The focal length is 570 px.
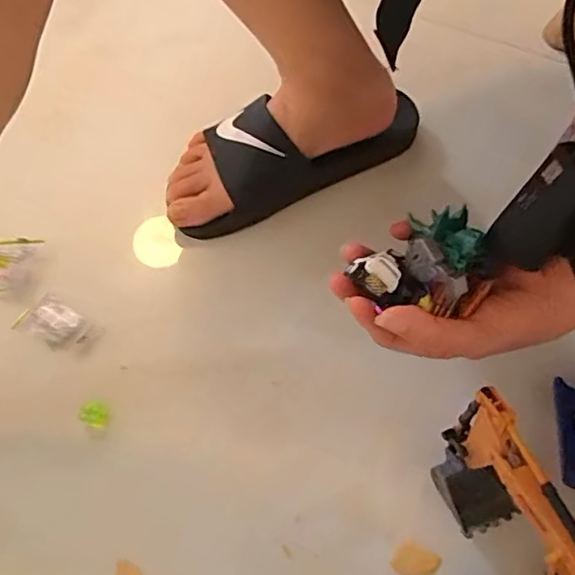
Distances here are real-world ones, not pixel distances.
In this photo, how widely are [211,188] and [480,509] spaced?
1.070 ft

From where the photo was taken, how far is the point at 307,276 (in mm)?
478

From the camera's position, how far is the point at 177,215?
1.607 feet

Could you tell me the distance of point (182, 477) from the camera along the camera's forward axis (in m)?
0.419

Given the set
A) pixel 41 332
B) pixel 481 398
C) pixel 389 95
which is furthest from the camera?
pixel 389 95

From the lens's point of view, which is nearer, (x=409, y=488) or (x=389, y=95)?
(x=409, y=488)

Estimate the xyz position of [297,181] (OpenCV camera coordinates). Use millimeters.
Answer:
(8, -95, 513)

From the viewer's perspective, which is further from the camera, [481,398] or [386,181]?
[386,181]

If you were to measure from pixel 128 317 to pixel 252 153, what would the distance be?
18.0 centimetres

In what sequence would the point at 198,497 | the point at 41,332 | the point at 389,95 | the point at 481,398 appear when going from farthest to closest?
the point at 389,95 → the point at 41,332 → the point at 198,497 → the point at 481,398

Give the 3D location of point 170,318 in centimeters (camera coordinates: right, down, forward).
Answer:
(-9.9, 2.7, 47.2)

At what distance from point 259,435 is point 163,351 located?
106mm

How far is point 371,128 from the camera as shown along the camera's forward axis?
1.671ft

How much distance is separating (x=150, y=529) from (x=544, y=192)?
0.341 m

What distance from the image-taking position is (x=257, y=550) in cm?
39.0

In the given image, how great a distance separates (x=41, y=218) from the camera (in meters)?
0.498

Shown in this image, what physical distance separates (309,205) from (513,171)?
0.592ft

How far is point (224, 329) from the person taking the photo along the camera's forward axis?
467 mm

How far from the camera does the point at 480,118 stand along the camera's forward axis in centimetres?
53.0

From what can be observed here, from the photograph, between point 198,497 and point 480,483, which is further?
point 198,497

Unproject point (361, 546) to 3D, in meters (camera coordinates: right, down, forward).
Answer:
(0.051, 0.180, 0.390)

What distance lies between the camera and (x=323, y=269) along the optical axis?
48.0 centimetres

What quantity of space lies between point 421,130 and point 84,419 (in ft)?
1.281
